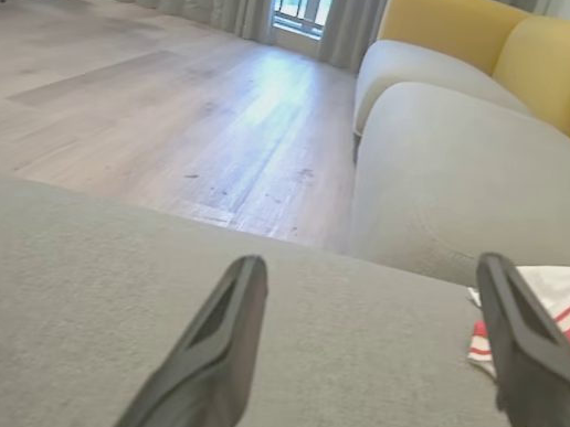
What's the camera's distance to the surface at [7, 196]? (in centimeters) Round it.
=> About 40 cm from the camera.
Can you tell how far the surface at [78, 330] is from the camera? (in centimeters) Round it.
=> Somewhere near 27 cm.
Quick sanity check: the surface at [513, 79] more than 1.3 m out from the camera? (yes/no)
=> Yes.
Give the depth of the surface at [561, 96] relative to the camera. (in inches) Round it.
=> Roughly 65 in from the viewpoint.
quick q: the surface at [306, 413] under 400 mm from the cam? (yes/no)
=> Yes.
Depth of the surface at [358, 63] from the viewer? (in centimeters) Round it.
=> 354 cm or so.
